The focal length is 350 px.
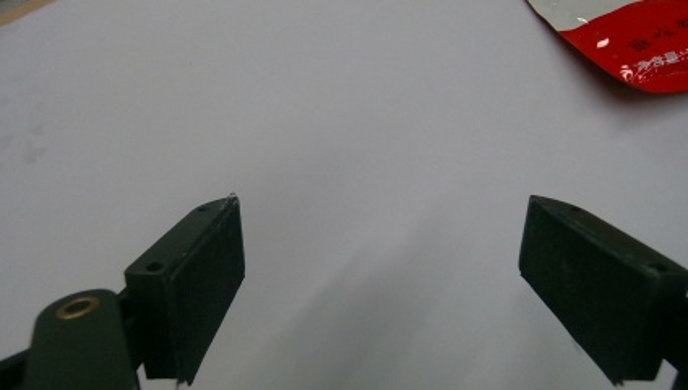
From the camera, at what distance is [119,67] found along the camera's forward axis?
0.808ft

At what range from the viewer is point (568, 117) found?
176 mm

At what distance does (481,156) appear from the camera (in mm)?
170

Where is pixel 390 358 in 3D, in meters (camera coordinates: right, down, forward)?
(0.016, 0.059, 0.127)

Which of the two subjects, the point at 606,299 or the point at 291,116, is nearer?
the point at 606,299

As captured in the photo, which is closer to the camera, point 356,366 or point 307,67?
point 356,366

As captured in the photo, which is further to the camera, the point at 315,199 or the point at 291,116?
the point at 291,116

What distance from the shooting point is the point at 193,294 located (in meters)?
0.071

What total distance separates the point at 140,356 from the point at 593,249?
0.092 m

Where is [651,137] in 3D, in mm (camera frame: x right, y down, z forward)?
(144, -27, 164)

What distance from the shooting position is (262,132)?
0.195 metres

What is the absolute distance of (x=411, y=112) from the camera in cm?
19.0

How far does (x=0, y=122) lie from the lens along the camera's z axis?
227 millimetres

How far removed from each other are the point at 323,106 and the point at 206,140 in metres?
0.068

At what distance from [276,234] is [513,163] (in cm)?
11.5

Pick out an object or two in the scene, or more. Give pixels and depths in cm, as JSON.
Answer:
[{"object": "packet", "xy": [641, 41], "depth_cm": 17.6}]

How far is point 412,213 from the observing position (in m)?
0.157

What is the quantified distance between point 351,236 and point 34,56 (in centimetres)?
29.1
